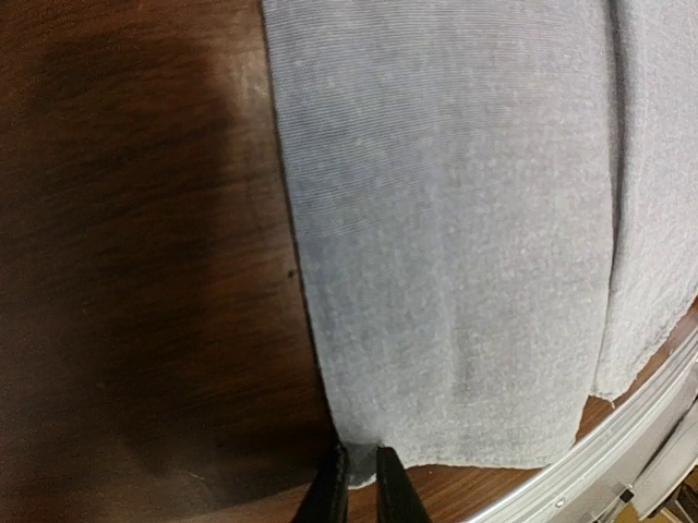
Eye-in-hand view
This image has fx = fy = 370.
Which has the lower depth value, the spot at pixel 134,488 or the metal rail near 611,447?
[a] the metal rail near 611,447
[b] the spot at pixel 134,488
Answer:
b
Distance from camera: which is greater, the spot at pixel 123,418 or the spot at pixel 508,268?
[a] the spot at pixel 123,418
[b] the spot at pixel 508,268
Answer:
b
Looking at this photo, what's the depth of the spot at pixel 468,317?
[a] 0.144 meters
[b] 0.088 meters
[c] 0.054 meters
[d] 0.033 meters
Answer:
b
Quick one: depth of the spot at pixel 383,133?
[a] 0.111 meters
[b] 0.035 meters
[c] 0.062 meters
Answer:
c
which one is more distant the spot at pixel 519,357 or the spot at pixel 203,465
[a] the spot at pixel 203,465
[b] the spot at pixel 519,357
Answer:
b
